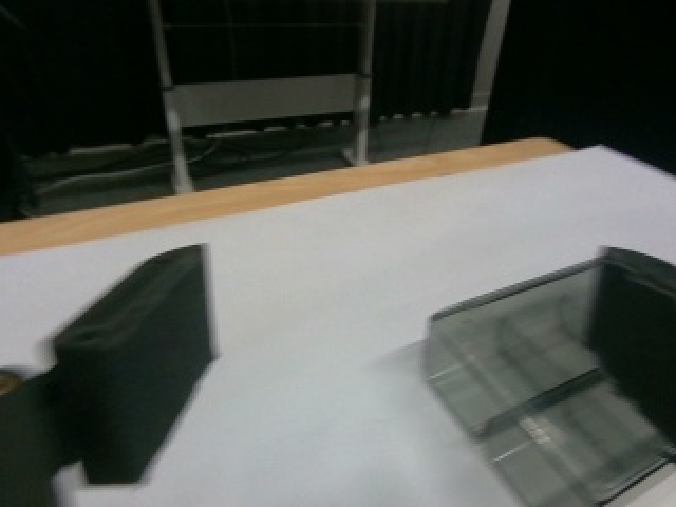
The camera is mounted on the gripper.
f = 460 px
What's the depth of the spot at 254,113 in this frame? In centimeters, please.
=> 179.9 cm
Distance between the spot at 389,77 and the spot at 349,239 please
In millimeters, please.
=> 2225 mm
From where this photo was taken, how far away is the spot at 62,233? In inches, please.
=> 17.3 in
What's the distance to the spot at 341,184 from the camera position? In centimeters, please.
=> 55.5 cm
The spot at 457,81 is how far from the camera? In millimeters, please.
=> 2635 mm
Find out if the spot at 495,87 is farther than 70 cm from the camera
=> yes
